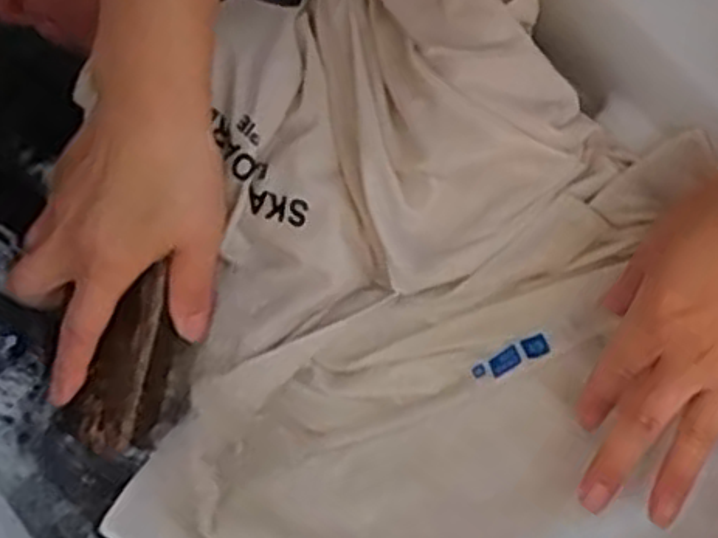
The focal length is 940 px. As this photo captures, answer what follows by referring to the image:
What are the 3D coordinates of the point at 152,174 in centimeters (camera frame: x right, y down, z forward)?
(-9.0, -4.3, 42.9)

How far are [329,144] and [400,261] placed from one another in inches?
2.78

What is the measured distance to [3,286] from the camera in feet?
1.592

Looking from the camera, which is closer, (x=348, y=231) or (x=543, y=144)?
(x=543, y=144)

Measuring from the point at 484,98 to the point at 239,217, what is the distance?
0.466 feet

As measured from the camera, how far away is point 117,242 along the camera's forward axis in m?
0.443

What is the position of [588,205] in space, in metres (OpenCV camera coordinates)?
(0.111, -0.031, 0.444)

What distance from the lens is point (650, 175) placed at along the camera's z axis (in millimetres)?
440

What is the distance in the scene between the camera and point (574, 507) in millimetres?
435

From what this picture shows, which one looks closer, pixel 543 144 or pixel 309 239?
pixel 543 144

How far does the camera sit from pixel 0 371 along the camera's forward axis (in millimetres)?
469

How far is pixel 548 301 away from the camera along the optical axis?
17.91 inches

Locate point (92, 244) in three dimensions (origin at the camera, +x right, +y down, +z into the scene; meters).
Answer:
(-0.120, -0.012, 0.446)

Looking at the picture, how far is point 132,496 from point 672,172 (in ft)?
0.970

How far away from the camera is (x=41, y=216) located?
478 mm

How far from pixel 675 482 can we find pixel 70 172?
0.305 metres

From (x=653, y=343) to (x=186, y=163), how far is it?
219 mm

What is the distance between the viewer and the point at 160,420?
0.481 metres

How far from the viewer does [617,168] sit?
446mm

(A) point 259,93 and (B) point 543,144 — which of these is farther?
(A) point 259,93

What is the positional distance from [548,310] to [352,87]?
14.8 centimetres
